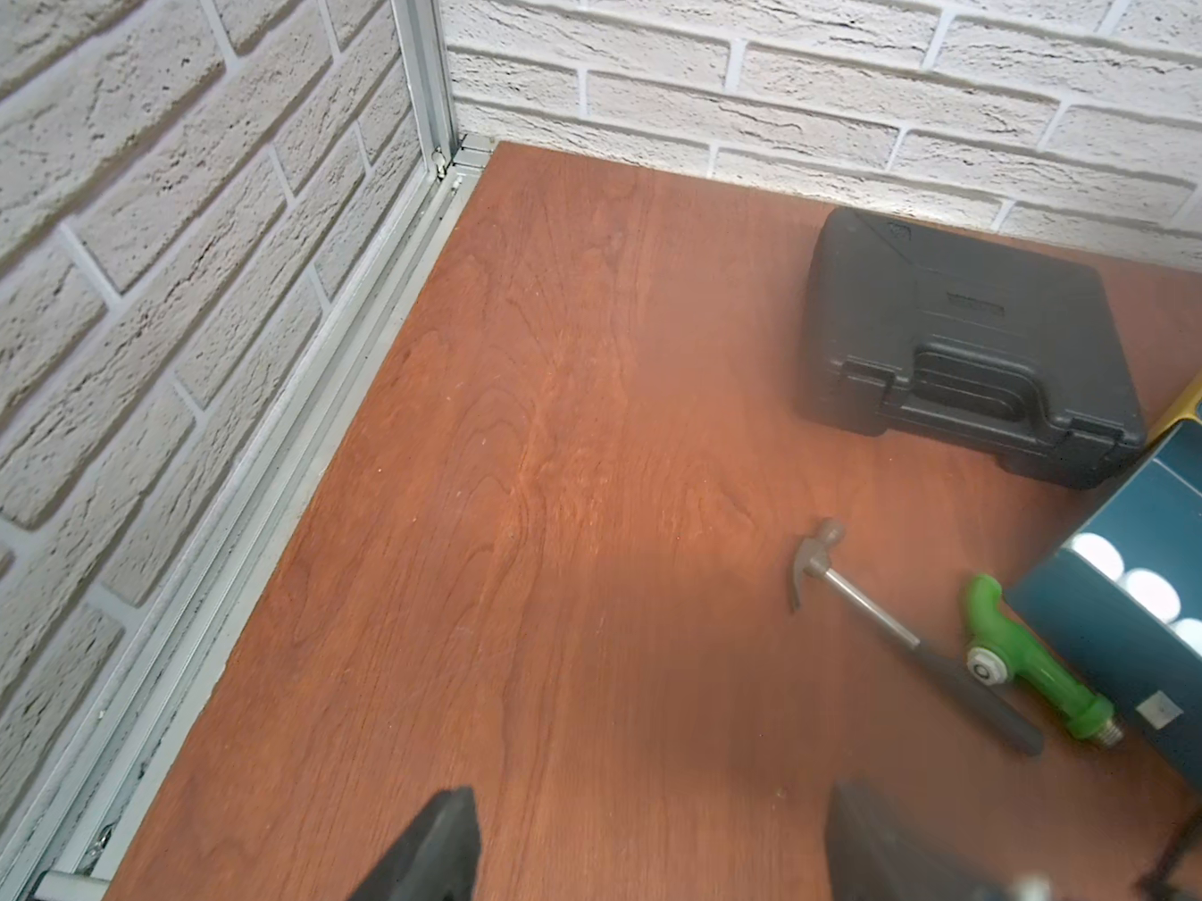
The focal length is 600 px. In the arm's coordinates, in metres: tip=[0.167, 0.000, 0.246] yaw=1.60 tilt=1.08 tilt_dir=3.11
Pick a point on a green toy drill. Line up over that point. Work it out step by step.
Green toy drill: at (1017, 654)
Going straight down, the gripper lands at: (603, 873)
Offset right in the picture ~ 0.245 m
Offset up in the picture ~ 0.105 m
Picture right, in the arm's axes = (cos(yaw), sin(yaw)) = (cos(1.60), sin(1.60)) = (-0.029, 1.000)
Picture up, in the arm's axes = (-sin(yaw), cos(yaw)) = (-1.000, -0.029)
Move = offset right * picture right + offset up * picture up = 0.245 * (-0.029, 1.000) + 0.105 * (-1.000, -0.029) = (-0.112, 0.242) m
Goal = tip + move = (0.167, 0.000) + (-0.112, 0.242) = (0.055, 0.242) m
Length of the move = sqrt((-0.112)**2 + 0.242**2) = 0.267 m
Already lined up (within 0.02 m)? 0.267 >= 0.02, so no
